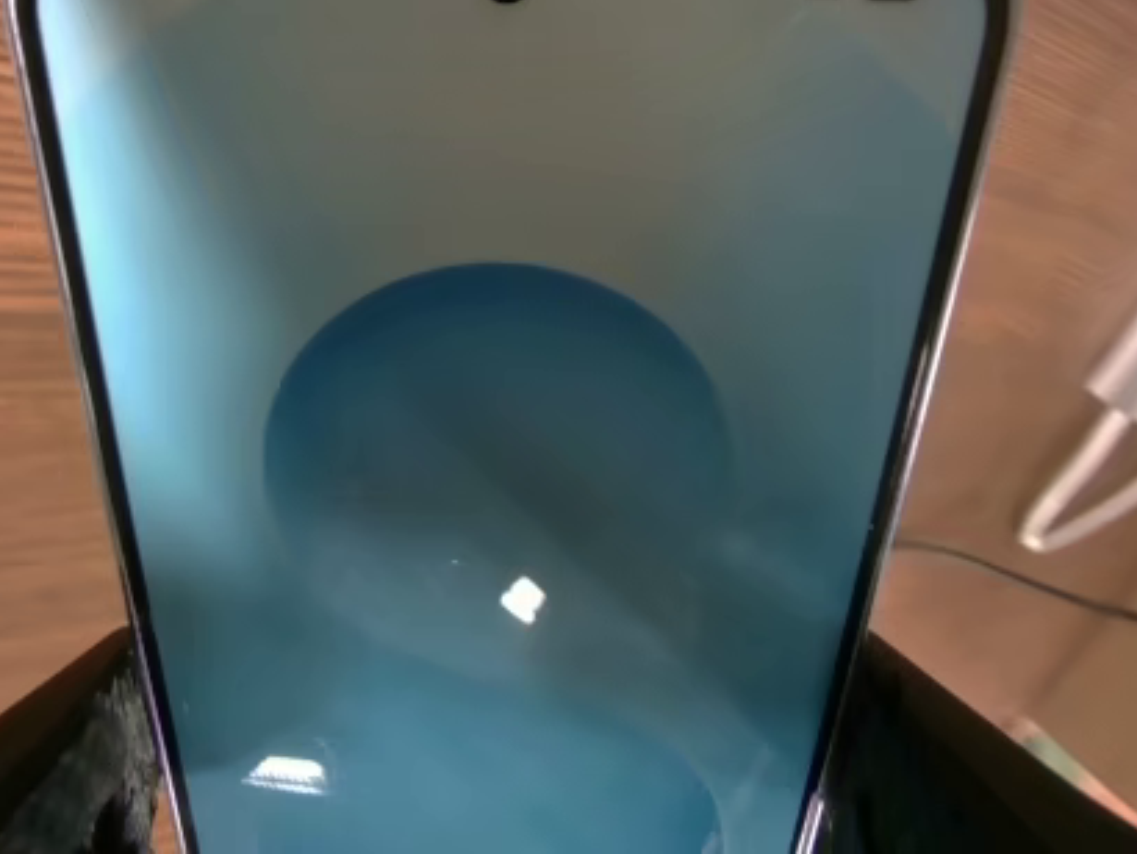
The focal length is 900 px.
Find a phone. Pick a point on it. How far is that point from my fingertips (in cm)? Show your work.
Where the fingertips would meet: at (494, 675), depth ~ 9.5 cm
Phone: at (511, 151), depth ~ 6.7 cm
Forward = object depth - fingertip depth = 6.7 - 9.5 = -2.8 cm
Right of the fingertips ~ 0.2 cm
Down from the fingertips ~ -4.9 cm
Straight-line distance = sqrt(forward**2 + right**2 + down**2) = sqrt((-2.8)**2 + 0.2**2 + (-4.9)**2) = 5.6 cm
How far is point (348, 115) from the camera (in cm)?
6.6
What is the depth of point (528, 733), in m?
0.089
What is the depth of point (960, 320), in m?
0.310
